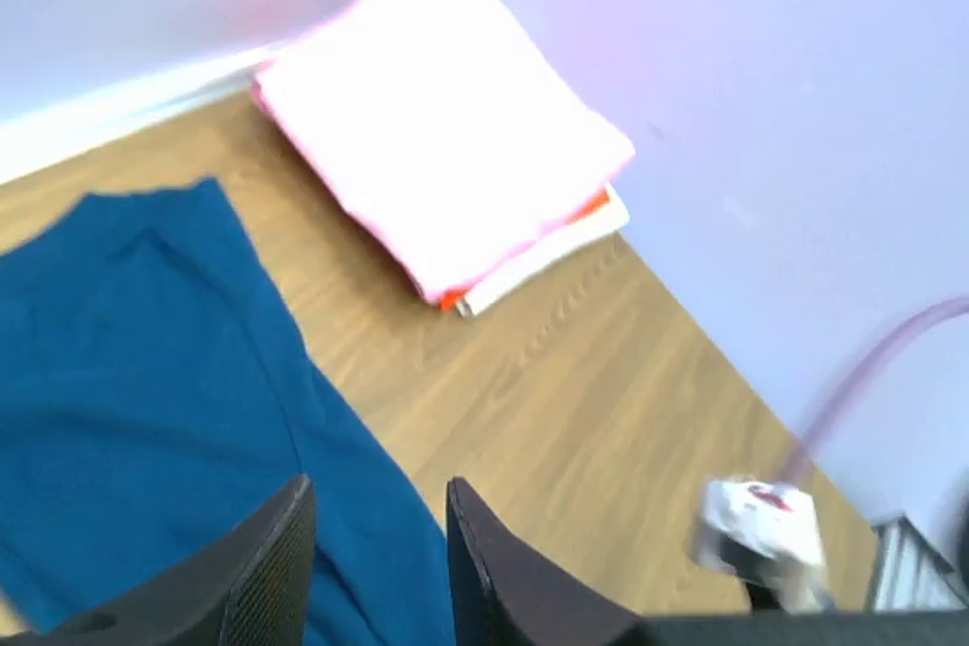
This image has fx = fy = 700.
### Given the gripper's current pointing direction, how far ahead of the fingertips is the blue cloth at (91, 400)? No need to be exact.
About 0.15 m.

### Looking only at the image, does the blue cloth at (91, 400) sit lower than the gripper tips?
No.

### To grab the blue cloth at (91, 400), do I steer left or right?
Left.

